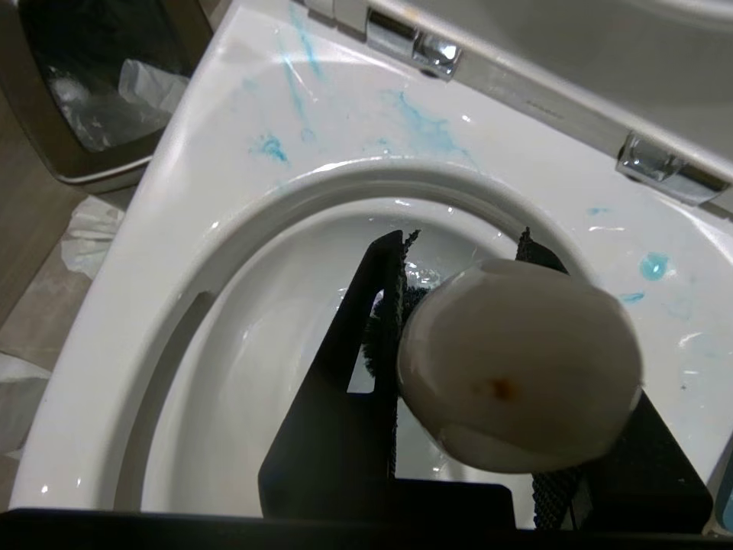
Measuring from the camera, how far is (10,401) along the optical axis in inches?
25.10

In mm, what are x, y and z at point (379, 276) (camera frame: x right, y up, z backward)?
(3, 0, -112)

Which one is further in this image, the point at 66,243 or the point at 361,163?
the point at 66,243

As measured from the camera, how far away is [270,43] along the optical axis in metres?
0.306

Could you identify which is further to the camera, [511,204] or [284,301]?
[284,301]

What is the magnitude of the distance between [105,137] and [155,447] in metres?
0.282

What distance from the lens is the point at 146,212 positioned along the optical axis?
301mm

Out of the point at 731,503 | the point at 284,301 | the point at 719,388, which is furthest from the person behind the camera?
the point at 731,503

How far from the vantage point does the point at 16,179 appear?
2.018 feet

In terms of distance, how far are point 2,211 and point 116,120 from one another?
25.1 cm

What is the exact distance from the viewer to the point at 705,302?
0.284 metres

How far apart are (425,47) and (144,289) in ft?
0.700

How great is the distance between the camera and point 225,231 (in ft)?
0.982

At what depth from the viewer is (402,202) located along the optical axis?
1.179 ft

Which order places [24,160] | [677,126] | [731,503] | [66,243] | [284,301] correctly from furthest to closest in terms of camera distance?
[66,243]
[24,160]
[731,503]
[284,301]
[677,126]

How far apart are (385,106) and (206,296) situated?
17.0cm

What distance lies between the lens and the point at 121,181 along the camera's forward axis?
442 millimetres

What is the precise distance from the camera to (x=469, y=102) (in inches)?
11.81

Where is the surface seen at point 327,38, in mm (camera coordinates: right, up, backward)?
(-23, 145, -305)

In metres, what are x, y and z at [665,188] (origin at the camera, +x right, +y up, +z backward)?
(0.183, 0.053, -0.284)

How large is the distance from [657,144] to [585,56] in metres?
0.069

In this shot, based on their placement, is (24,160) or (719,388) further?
(24,160)

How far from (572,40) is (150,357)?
0.285m
